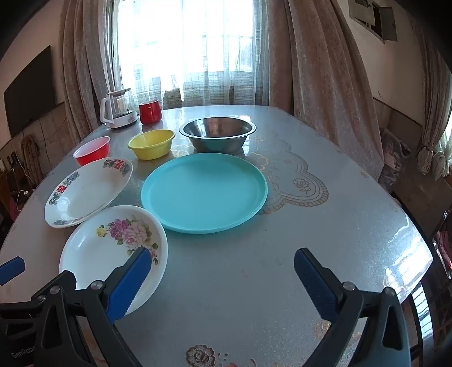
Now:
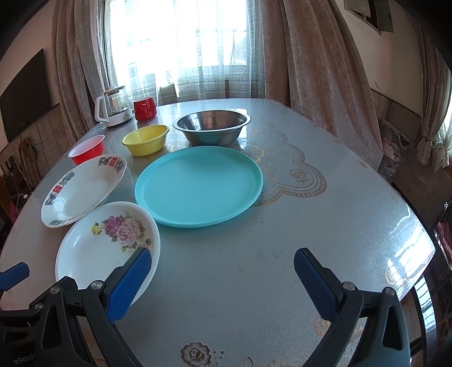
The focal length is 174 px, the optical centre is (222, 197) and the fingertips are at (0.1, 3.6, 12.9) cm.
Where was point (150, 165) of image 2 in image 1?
[156, 170]
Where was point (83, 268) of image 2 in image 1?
[88, 270]
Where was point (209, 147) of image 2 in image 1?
[214, 154]
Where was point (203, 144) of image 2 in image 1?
[209, 150]
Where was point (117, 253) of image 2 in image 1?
[122, 256]
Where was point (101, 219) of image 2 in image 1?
[107, 222]
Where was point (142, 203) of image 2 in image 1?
[148, 207]
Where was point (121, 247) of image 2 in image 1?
[127, 251]
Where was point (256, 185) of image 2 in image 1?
[261, 193]
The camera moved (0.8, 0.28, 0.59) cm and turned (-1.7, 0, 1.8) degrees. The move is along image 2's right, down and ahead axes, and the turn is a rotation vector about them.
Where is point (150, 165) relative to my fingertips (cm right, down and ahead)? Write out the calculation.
Same point in image 1: (156, 170)
Lens distortion: small
Corrected for the turn = (156, 170) rotated by (1.7, 0, -1.8) degrees = (155, 167)
Parallax in x = 155 - 150 = 5 px, too small to triangulate
Depth by eye ≈ 29.8 cm
Right of the camera ≈ -13.3 cm
Down from the camera ≈ -5.9 cm
Offset = (right, down, depth) - fingertips = (-13.3, -5.9, 29.8) - (0.1, 3.6, 12.9) = (-13.4, -9.5, 16.9) cm
Between the fingers? no
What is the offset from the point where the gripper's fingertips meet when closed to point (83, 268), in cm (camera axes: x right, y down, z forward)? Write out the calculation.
Same point in image 1: (88, 270)
Lens distortion: too large to triangulate
Depth by eye ≈ 15.1 cm
Right of the camera ≈ -17.3 cm
Down from the camera ≈ 8.9 cm
Offset = (right, down, depth) - fingertips = (-17.3, 8.9, 15.1) - (0.1, 3.6, 12.9) = (-17.4, 5.3, 2.2) cm
Between the fingers? no
